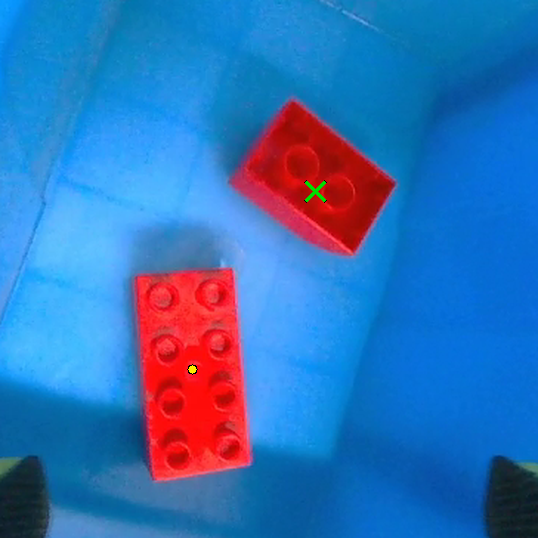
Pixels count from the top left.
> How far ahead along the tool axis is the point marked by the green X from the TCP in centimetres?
11.9 cm
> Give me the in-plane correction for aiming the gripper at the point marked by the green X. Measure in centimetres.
1.6 cm to the right, 1.1 cm up
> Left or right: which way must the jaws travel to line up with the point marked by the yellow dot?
left
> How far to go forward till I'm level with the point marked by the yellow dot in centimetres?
8.2 cm
